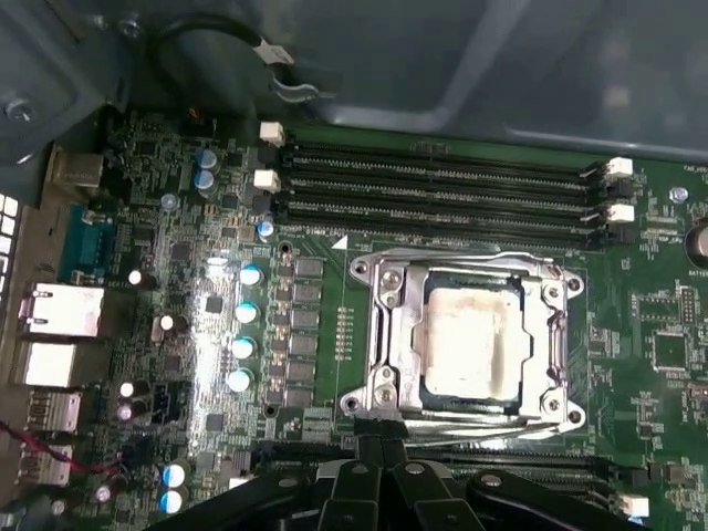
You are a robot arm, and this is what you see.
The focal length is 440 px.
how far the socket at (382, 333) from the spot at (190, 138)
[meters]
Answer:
Roughly 0.119 meters.
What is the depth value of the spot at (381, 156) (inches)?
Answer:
Roughly 7.6 inches.
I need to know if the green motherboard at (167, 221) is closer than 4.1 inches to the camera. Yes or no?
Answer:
No.
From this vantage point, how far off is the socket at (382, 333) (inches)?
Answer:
Roughly 7.1 inches.
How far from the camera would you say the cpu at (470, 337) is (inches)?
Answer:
Roughly 7.1 inches.
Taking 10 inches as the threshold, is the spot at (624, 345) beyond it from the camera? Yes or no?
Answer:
No.
